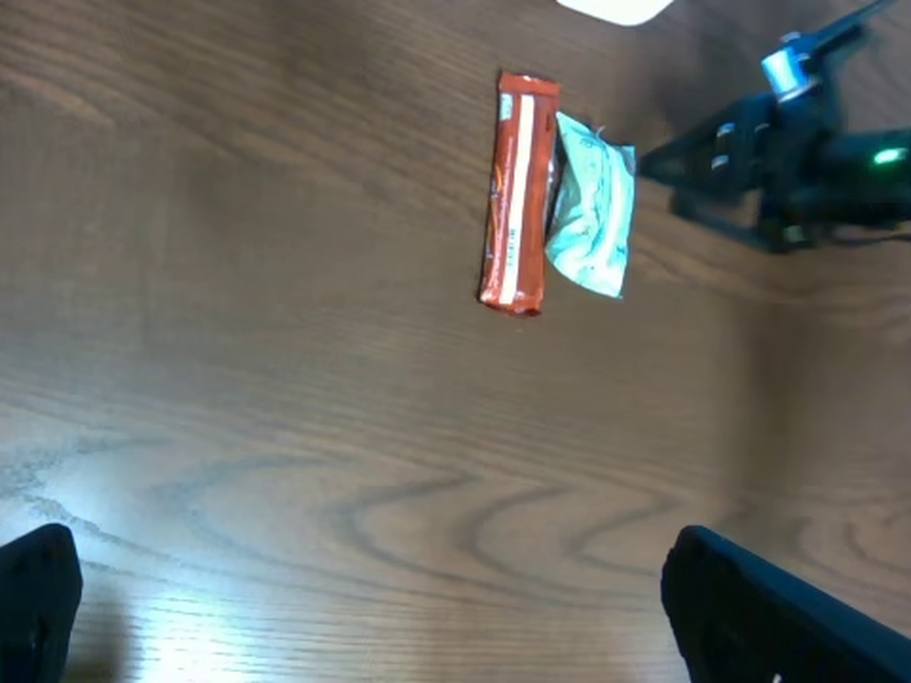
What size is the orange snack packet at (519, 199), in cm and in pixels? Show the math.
True size ≈ 17.4 cm
Edges: (509, 311), (531, 79)
Size in pixels = √((531 − 509)² + (311 − 79)²) = 233 px
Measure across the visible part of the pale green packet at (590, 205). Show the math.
True size ≈ 11.1 cm
Edges: (584, 285), (597, 135)
Size in pixels = √((597 − 584)² + (285 − 135)²) = 151 px
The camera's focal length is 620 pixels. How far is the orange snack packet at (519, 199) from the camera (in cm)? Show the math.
Distance = focal length × true size / size in pixels = 620 × 17.4 / 233 = 46.3 cm
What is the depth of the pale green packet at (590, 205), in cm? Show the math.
Distance = focal length × true size / size in pixels = 620 × 11.1 / 151 = 45.6 cm
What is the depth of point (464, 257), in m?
0.449
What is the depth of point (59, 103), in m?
0.365
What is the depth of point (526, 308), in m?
0.456
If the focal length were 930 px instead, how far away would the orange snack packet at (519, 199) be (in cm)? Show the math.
Distance = focal length × true size / size in pixels = 930 × 17.4 / 233 = 69.5 cm
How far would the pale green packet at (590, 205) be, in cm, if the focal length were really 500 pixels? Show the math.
Distance = focal length × true size / size in pixels = 500 × 11.1 / 151 = 36.8 cm
